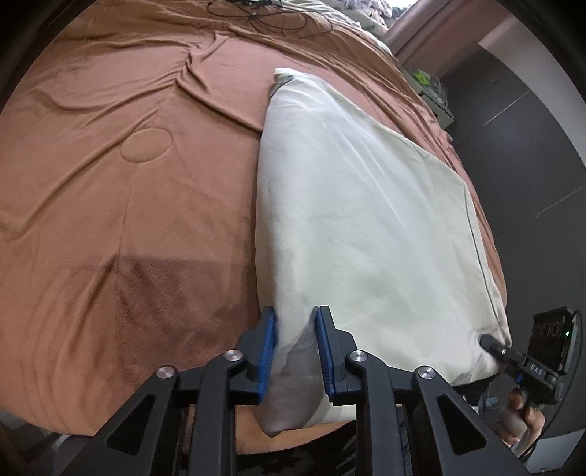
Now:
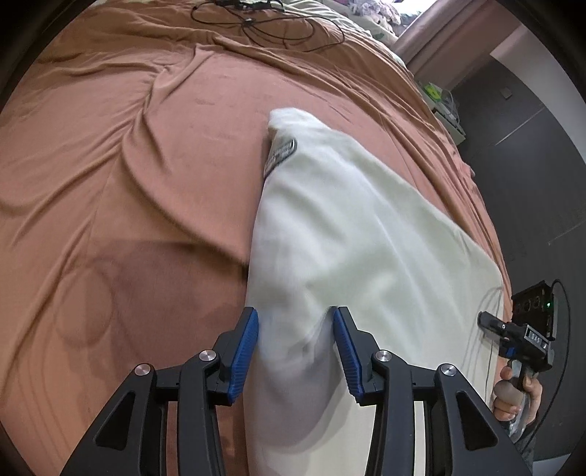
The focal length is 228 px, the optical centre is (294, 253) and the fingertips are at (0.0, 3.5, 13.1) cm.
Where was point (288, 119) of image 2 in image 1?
[285, 73]
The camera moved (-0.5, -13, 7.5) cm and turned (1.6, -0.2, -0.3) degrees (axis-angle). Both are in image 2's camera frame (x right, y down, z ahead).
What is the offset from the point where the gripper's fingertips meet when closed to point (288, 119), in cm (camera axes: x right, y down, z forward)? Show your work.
In image 1: (285, 73)
Lens distortion: too large to triangulate
Estimated depth ≈ 18.4 cm
Right of the camera ≈ -0.6 cm
Down from the camera ≈ -12.4 cm
From the fingertips = (right, down, depth) − fingertips = (-0.6, -12.4, 18.4) − (0.0, 3.5, 13.1) = (-0.6, -15.9, 5.3) cm
Between the fingers? no
